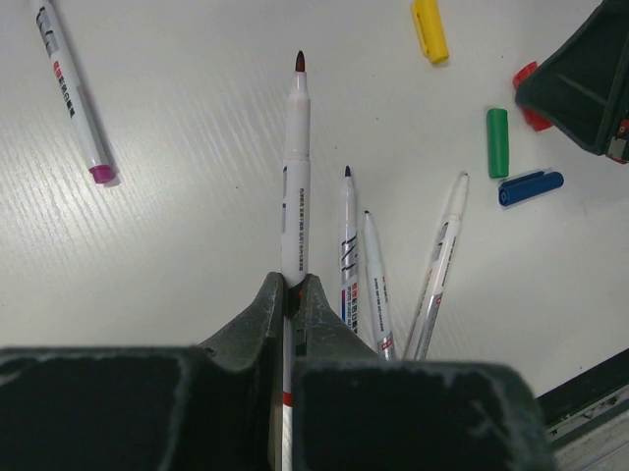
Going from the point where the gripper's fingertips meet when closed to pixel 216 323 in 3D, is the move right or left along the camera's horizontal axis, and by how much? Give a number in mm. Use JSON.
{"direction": "left", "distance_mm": 55}

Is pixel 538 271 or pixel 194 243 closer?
pixel 194 243

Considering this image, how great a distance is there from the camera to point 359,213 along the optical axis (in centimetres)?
22.8

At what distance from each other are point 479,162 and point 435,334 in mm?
110

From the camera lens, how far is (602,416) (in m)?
0.254

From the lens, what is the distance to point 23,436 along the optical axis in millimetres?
30

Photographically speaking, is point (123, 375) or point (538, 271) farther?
point (538, 271)

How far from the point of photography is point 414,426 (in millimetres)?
30

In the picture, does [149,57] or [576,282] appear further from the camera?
[576,282]

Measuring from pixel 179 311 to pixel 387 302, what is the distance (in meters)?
0.118

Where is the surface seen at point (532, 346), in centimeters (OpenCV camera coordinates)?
(13.9, 6.9, 24.2)

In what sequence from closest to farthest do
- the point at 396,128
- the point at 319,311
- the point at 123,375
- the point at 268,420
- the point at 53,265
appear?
the point at 123,375 < the point at 268,420 < the point at 319,311 < the point at 53,265 < the point at 396,128

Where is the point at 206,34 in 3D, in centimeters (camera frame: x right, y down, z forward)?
(-6.1, -11.6, 21.8)

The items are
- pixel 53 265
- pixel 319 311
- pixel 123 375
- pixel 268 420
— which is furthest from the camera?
pixel 53 265

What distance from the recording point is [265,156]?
22.1 centimetres

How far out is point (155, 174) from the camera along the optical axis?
212mm

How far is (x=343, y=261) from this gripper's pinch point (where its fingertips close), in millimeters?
75

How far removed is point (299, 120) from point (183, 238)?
11.1cm

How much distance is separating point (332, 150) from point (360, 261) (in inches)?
2.65

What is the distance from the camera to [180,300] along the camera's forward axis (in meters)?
0.212

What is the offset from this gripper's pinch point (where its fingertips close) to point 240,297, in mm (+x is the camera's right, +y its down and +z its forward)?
(-42, 15, 67)

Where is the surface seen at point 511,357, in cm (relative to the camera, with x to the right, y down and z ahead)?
(12.4, 7.5, 24.0)

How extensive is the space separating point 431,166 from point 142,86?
174mm

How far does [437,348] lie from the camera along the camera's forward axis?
233 mm

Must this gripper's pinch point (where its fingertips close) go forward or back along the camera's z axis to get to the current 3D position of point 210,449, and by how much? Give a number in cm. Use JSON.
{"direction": "back", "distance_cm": 10.6}

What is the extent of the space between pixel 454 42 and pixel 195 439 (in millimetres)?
267

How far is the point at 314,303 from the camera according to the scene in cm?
10.9
